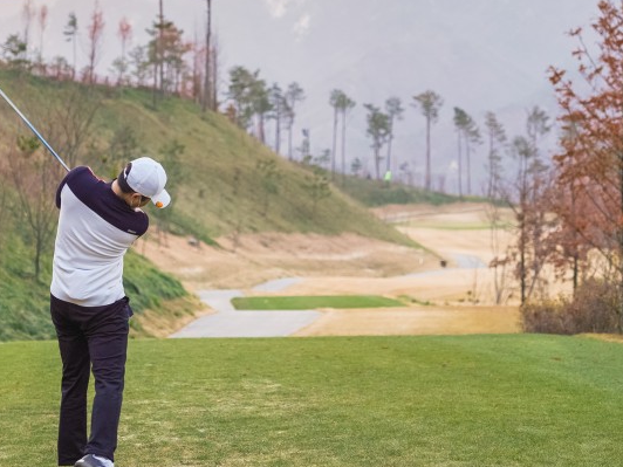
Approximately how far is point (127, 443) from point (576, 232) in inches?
815

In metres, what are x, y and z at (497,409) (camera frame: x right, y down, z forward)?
(1.68, 1.59, 10.03)

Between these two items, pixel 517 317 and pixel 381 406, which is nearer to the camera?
pixel 381 406

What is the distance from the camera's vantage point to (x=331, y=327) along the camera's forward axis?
104 feet

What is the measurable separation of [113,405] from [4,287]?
76.3ft

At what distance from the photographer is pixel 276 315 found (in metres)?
38.3

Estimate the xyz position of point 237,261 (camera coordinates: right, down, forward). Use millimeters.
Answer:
(-4369, 1641, 64184)

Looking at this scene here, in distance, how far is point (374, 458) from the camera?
26.5 feet

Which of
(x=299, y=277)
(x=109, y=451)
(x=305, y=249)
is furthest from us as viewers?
(x=305, y=249)

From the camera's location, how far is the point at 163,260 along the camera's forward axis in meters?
57.0

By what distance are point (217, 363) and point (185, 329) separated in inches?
834

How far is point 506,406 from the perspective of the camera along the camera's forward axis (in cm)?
1016

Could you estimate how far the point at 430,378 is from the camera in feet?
40.2

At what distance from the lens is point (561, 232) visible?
37.9 metres

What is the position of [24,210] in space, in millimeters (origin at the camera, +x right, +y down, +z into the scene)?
(-9163, -747, 34674)

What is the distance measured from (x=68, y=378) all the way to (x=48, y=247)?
94.9ft

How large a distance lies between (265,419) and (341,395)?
1.58m

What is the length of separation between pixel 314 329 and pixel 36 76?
51.5m

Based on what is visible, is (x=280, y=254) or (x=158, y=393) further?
(x=280, y=254)

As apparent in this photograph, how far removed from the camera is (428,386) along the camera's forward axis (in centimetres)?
1158

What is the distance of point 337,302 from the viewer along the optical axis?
43.6m

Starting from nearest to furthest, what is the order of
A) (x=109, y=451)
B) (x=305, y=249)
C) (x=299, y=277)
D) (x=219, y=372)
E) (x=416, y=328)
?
(x=109, y=451), (x=219, y=372), (x=416, y=328), (x=299, y=277), (x=305, y=249)

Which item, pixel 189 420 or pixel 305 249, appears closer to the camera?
pixel 189 420
